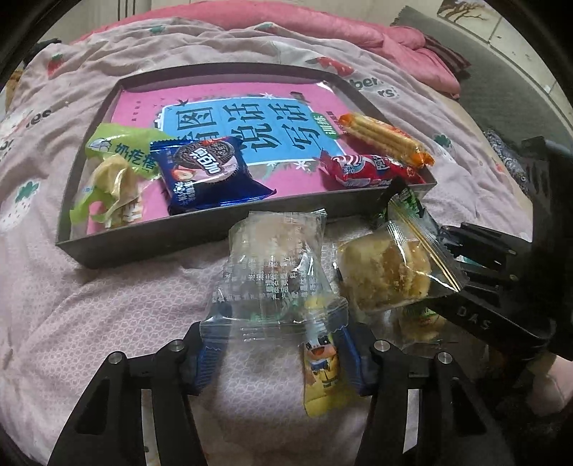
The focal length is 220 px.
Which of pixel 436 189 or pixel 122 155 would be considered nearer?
pixel 122 155

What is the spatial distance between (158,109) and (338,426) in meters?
0.31

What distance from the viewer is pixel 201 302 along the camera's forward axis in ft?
0.37

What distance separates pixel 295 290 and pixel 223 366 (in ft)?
0.20

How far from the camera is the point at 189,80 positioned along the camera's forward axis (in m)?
0.20

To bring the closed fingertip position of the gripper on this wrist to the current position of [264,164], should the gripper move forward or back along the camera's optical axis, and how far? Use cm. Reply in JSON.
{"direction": "forward", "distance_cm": 3.5}

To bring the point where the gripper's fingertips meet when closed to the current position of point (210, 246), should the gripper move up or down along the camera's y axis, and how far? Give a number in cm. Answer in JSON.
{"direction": "up", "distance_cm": 3.4}

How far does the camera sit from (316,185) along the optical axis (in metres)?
0.17

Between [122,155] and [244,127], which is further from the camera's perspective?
[244,127]

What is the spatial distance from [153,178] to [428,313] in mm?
211

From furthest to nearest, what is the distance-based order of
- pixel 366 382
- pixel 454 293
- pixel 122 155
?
pixel 122 155, pixel 454 293, pixel 366 382

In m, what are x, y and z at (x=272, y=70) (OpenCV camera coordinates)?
(-0.013, -0.235, 0.230)

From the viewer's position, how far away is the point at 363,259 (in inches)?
4.46

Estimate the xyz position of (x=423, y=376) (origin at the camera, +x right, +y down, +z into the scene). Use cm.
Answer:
(5.3, 4.9, 6.0)

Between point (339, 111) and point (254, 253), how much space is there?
0.24 m

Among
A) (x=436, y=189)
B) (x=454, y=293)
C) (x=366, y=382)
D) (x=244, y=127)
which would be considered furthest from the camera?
(x=436, y=189)

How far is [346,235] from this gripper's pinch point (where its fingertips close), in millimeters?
70

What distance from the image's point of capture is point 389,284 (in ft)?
0.33

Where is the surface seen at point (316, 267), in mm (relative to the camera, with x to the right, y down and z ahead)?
(15, 9, 94)

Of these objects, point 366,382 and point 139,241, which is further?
point 139,241

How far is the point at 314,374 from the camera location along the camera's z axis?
0.10m

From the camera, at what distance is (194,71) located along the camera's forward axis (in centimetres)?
19.4

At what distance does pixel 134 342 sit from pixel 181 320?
1.25 inches

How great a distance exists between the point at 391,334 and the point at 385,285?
54 mm

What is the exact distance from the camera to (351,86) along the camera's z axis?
240 mm

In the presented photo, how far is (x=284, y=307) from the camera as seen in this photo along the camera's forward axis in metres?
0.08

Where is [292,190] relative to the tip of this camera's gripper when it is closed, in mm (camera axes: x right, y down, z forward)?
(8, -75, 30)
